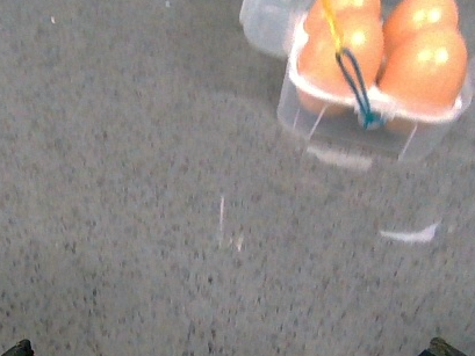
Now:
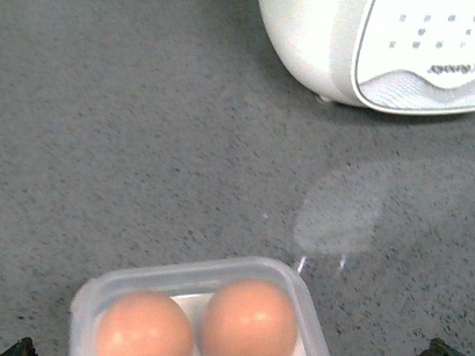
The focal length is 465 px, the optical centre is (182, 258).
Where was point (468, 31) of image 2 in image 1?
out of view
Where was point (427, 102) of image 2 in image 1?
out of view
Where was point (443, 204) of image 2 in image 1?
out of view
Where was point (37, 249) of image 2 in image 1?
hidden
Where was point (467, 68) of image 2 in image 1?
out of view
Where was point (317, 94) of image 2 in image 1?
out of view
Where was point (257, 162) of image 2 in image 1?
hidden
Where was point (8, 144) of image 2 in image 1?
out of view
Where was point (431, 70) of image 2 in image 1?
out of view
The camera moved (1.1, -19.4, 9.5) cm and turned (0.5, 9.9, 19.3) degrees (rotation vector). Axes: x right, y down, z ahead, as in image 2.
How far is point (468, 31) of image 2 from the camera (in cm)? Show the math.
In image 1: out of view, so can't triangulate
Depth by eye ≈ 28.2 cm
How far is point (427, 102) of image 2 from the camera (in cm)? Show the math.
In image 1: out of view, so can't triangulate
Depth by eye ≈ 32.2 cm
